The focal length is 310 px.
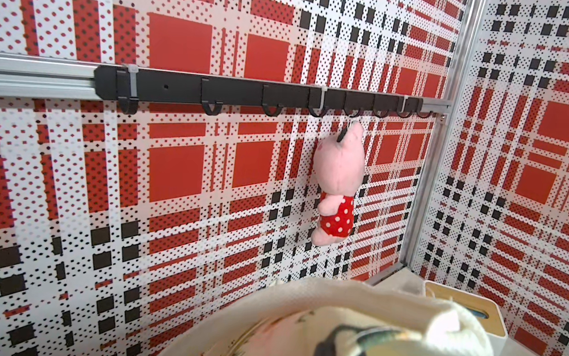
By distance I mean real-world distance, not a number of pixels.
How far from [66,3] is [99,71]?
0.06 metres

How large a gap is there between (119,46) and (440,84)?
71.1 centimetres

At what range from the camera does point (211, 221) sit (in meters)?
0.51

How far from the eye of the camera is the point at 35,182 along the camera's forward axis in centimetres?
35.8

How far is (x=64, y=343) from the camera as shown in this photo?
44.6 cm

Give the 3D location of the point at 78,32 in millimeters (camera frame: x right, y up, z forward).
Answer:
(-187, 127, 329)

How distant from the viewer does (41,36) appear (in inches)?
12.46

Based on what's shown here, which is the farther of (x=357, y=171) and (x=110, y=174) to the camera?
(x=357, y=171)

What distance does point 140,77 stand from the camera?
336 mm

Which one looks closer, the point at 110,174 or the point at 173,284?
the point at 110,174

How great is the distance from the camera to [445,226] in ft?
2.78

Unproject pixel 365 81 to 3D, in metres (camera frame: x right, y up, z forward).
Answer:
(0.160, 0.174, 0.589)

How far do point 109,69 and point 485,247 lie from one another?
34.25 inches

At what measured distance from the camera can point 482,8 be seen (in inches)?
27.65

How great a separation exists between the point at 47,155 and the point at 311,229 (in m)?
0.45

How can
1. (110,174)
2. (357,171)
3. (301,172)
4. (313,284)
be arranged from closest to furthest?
(313,284) < (110,174) < (357,171) < (301,172)

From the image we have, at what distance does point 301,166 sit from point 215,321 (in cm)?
45.2

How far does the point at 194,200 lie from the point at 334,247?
1.286ft

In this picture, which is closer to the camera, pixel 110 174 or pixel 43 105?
pixel 43 105

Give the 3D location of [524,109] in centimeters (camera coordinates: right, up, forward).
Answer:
(57.1, 15.3, 66.4)

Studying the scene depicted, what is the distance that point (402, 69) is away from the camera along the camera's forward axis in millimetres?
646

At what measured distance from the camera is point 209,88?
37.8 centimetres

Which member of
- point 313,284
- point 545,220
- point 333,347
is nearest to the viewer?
point 333,347
